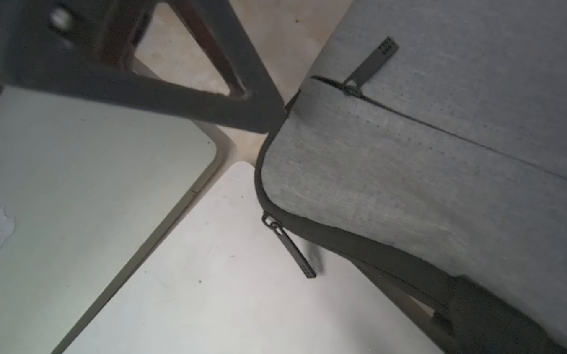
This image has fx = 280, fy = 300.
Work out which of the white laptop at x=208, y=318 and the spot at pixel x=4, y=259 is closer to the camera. The white laptop at x=208, y=318.
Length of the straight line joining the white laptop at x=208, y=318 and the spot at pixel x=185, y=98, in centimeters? About 12.2 centimeters.
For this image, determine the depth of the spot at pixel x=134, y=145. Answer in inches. About 8.6 inches.
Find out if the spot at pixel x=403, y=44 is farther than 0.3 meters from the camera No.
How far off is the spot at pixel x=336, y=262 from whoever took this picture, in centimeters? About 15.5 centimeters.
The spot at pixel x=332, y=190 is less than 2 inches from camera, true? No.
